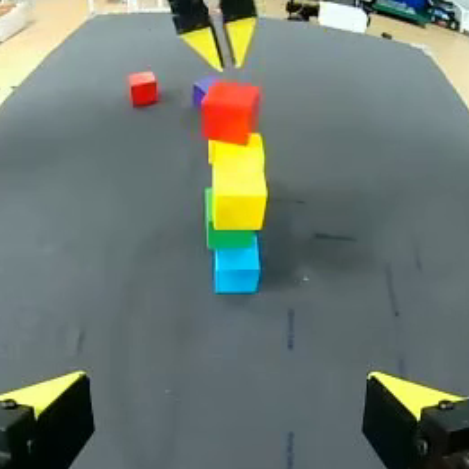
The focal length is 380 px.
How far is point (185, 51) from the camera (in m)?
0.512
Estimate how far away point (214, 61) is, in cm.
22.1
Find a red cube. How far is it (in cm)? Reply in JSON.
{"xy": [232, 105], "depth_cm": 21.7}
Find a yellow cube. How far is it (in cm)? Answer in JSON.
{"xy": [239, 185], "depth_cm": 21.6}
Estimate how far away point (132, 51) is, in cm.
51.1
